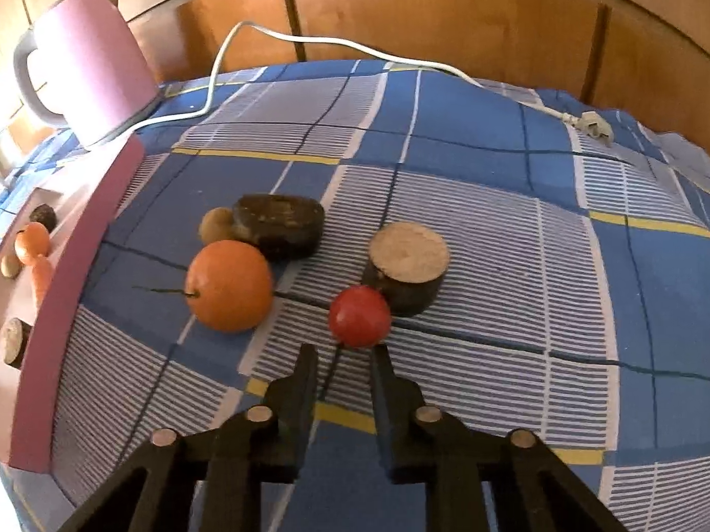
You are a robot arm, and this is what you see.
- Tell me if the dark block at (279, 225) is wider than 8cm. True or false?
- false
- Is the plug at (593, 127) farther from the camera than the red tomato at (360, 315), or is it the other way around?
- That would be the plug.
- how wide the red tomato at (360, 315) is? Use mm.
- The red tomato at (360, 315): about 24mm.
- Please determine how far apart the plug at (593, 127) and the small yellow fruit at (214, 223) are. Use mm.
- Roughly 309mm in a straight line.
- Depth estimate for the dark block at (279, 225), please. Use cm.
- Looks like 14.5cm.
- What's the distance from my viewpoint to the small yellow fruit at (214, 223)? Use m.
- That's 0.156m.
